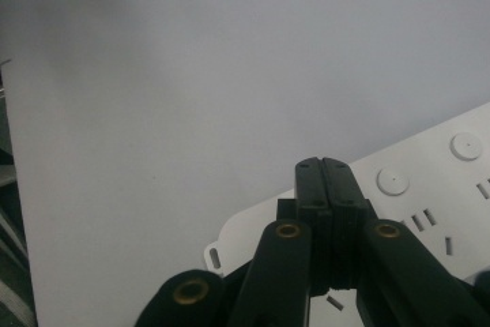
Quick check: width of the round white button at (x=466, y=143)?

roughly 1.4 centimetres

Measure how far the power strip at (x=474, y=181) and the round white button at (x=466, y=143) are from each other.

roughly 2.0 centimetres

